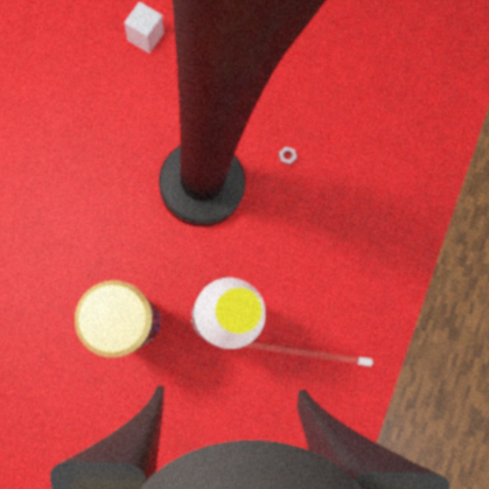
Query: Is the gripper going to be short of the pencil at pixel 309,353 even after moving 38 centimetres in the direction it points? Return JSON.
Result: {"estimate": false}
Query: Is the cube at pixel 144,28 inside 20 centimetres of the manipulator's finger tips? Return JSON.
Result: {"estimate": false}
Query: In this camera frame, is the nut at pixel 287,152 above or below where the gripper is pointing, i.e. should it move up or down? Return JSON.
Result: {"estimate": "up"}
